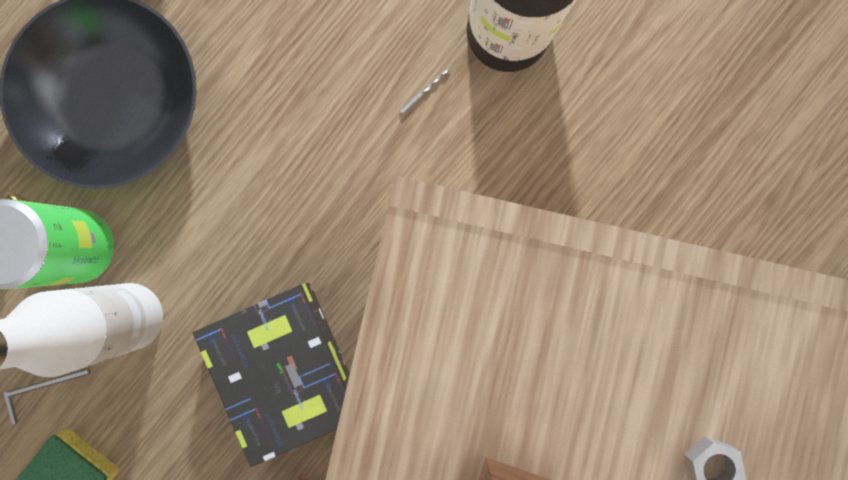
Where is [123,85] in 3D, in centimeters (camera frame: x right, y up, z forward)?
(-26.9, 13.8, 64.3)

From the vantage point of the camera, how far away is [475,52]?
639mm

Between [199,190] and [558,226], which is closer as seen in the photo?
[558,226]

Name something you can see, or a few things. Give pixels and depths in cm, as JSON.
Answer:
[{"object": "box", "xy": [276, 372], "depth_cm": 59.5}]

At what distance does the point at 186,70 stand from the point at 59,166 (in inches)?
5.38

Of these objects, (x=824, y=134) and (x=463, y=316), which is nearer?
(x=463, y=316)

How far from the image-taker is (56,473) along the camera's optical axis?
612mm

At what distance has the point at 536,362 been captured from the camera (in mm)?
297

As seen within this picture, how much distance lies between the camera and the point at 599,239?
297 millimetres

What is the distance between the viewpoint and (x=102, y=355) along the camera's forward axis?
538mm

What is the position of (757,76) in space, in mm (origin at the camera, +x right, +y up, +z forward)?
(300, 147, 647)

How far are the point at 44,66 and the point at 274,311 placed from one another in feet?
0.98

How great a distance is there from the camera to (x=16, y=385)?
642 mm

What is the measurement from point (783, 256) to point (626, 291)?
421mm

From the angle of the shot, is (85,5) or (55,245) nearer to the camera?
(55,245)

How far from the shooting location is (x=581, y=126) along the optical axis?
647 millimetres

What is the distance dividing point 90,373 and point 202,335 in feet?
0.43

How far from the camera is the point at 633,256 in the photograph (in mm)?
297
